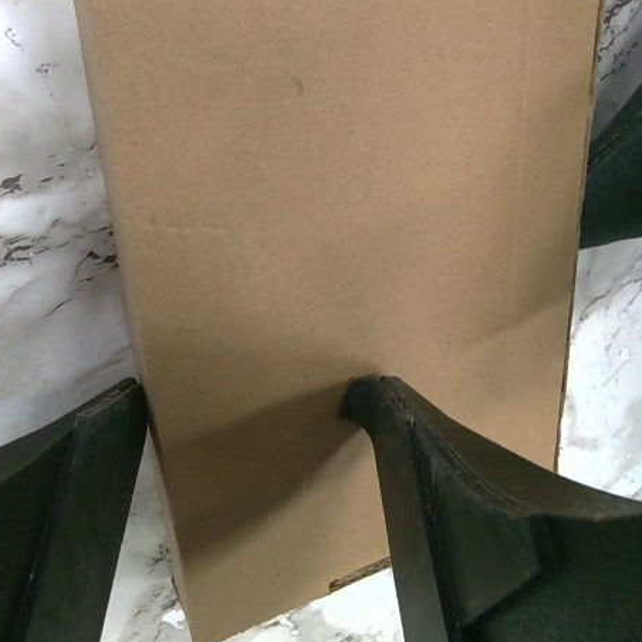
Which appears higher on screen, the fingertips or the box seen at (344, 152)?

The box seen at (344, 152).

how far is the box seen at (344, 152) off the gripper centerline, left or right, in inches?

0.8 in right.

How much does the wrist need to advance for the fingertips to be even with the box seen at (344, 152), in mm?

About 28 mm.

